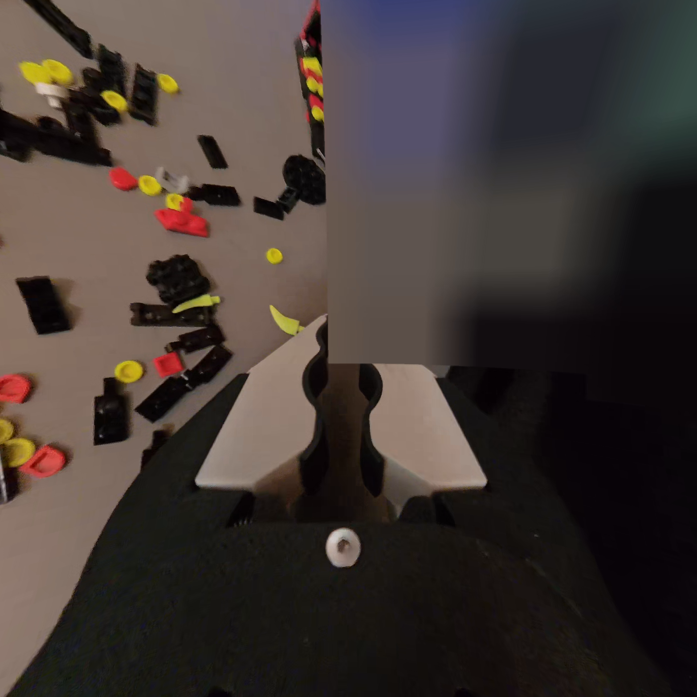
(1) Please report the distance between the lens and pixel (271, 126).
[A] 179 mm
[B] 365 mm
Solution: A
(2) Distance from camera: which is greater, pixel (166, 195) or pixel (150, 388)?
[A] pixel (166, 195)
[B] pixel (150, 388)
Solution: A
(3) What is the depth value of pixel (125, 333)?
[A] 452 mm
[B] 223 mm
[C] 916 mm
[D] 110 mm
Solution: D
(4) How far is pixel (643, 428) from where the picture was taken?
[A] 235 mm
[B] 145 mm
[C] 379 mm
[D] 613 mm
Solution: B
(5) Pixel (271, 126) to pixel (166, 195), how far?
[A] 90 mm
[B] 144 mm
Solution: A
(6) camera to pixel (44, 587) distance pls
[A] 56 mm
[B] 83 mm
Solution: B
